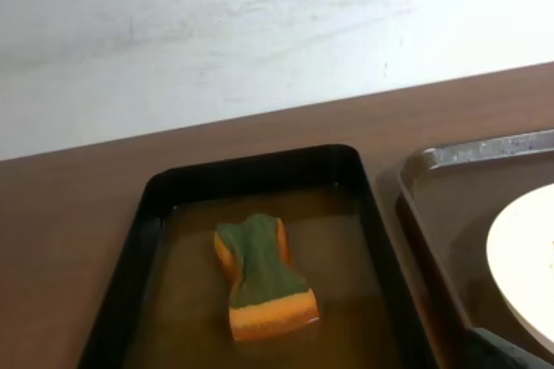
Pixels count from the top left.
depth from camera for the black tray at pixel (326, 166)
Measure in cm. -> Roughly 42.4 centimeters
lateral delta fingertips to the brown tray at pixel (463, 180)
Measure in cm. -> Right: 20.3 centimeters
The gripper must shift which way to line up with the black tray at pixel (326, 166), left or right? -> Right
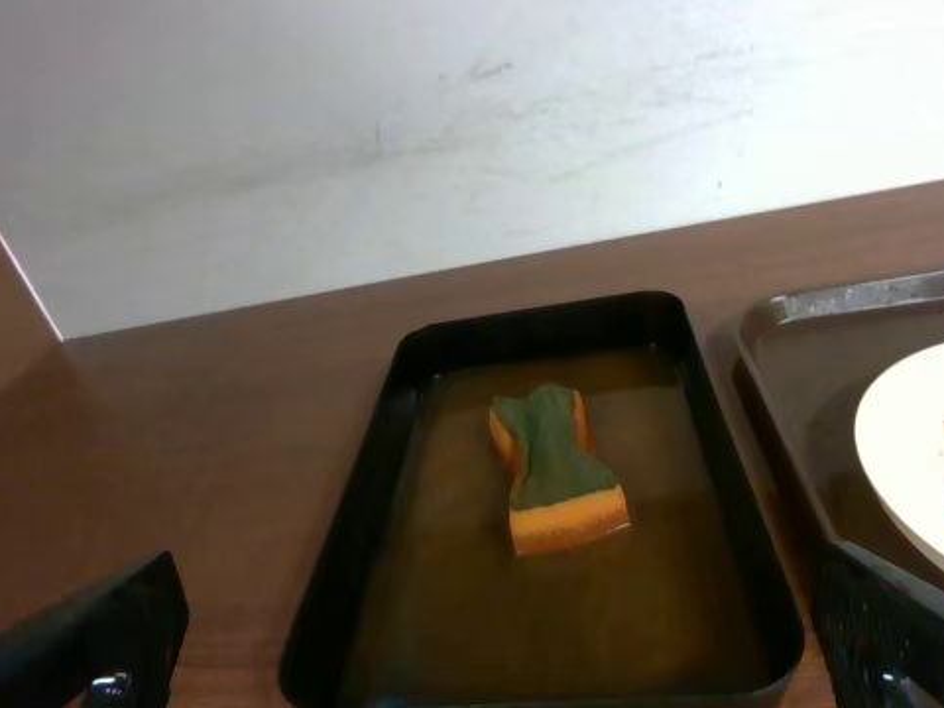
depth from camera for the black tray at pixel (651, 618)
Measure in cm. -> Roughly 26.4 centimeters
lateral delta fingertips to the brown tray at pixel (823, 337)
Measure in cm. -> Right: 20.4 centimeters
The gripper must shift which way to line up with the black tray at pixel (651, 618), left or right? -> Right
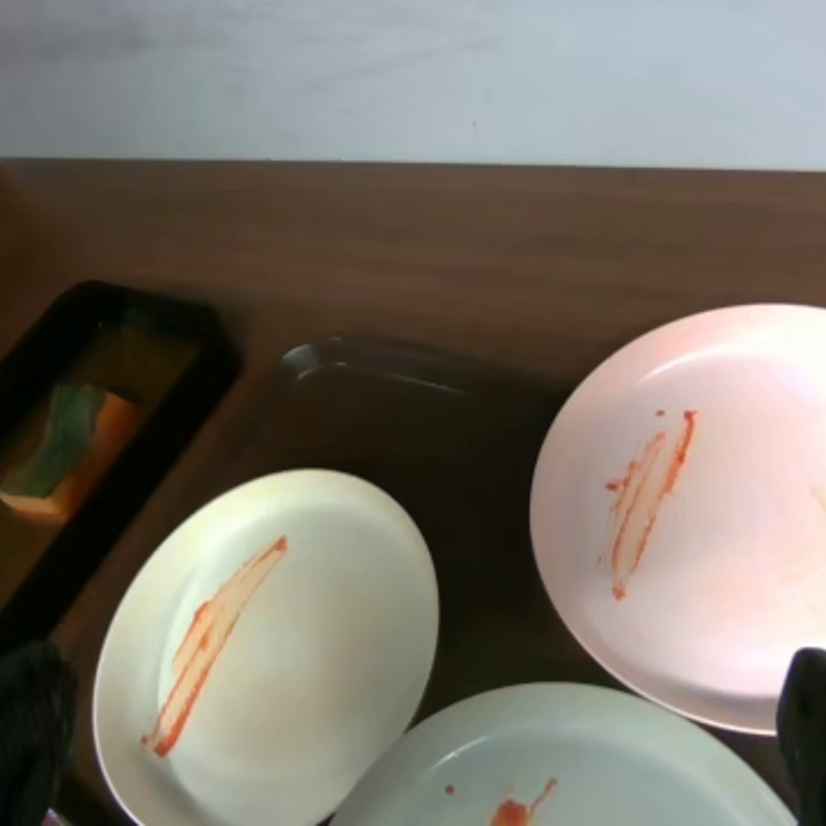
depth from camera for the brown tray at pixel (395, 414)
Measure in cm. -> Roughly 44.2 centimeters
lateral delta fingertips to the brown tray at pixel (395, 414)
Measure in cm. -> Left: 1.8 centimeters
The gripper must shift which way to line up with the plate at pixel (783, 492), left or right? -> Right
